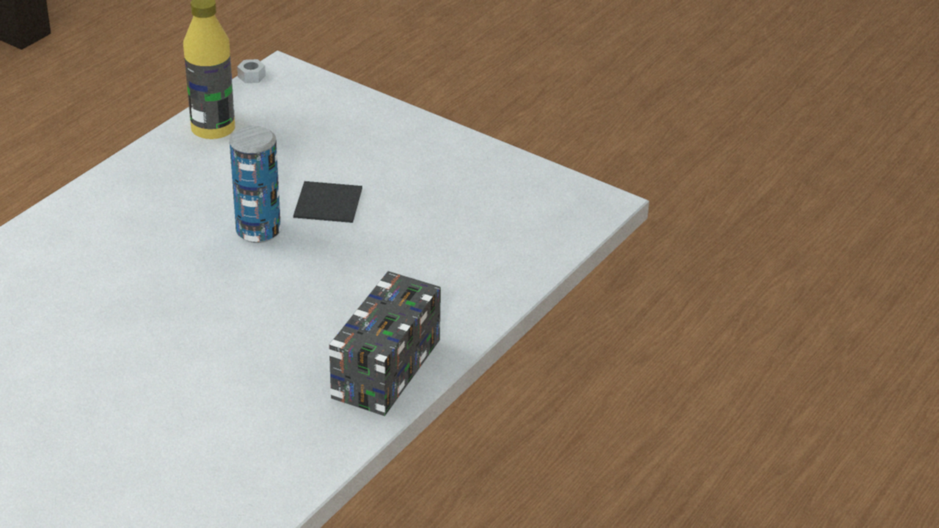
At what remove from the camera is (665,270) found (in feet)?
10.625

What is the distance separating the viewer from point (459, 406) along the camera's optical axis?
2924mm

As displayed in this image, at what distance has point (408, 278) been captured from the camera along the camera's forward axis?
1826 millimetres

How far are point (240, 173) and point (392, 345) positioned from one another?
1.066ft

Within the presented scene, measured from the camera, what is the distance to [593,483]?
2.786 metres

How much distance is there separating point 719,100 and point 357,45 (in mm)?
825

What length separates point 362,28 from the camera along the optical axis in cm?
392.7

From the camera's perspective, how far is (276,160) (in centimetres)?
194.3

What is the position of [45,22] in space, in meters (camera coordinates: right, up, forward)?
(-0.956, 0.545, 3.839)

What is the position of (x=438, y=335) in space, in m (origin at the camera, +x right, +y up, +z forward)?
(-0.034, -0.078, 1.853)

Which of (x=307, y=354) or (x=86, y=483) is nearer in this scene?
(x=86, y=483)

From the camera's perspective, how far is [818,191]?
3460 mm

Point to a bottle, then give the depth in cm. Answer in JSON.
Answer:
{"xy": [208, 73], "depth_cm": 210.3}

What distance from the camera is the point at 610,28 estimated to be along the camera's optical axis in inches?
155.75

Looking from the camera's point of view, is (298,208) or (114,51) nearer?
(298,208)

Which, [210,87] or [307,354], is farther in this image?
[210,87]

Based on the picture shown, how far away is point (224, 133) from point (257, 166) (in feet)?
0.846

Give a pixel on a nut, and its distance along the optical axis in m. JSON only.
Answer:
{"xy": [251, 71], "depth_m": 2.262}

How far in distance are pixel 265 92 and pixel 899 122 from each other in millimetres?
1857
